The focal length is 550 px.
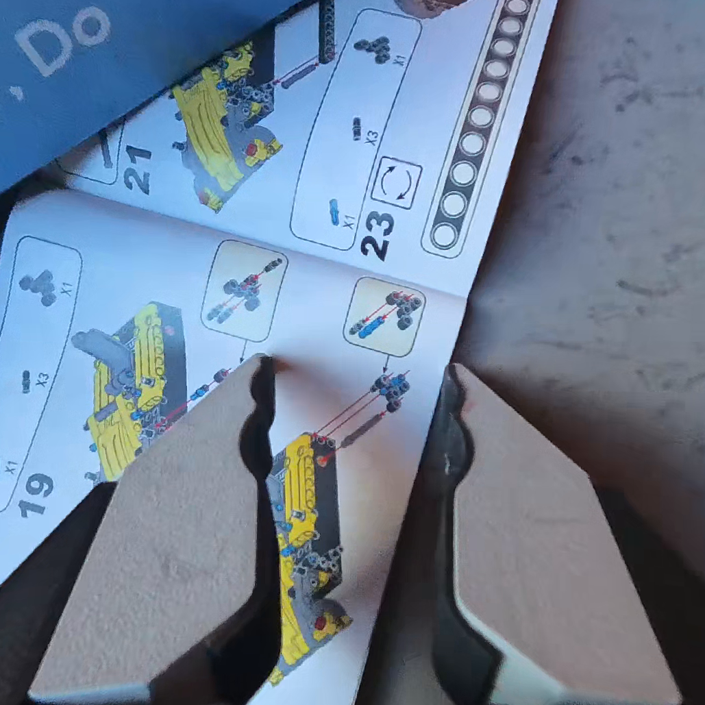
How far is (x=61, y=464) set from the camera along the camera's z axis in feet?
0.46

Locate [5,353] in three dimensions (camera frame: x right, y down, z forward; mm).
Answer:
(-89, 2, 144)

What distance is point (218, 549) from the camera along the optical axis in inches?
3.06

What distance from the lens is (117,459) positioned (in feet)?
0.47

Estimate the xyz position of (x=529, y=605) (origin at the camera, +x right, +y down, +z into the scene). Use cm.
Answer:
(2.3, 3.4, 6.8)

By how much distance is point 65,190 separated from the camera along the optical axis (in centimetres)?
16.4

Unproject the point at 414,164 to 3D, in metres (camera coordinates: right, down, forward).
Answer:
(0.016, -0.048, 0.156)

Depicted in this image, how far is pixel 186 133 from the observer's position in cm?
16.1

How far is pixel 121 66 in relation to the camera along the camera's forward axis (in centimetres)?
15.0

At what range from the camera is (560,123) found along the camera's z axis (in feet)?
0.56

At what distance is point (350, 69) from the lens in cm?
16.6

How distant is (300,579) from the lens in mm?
136
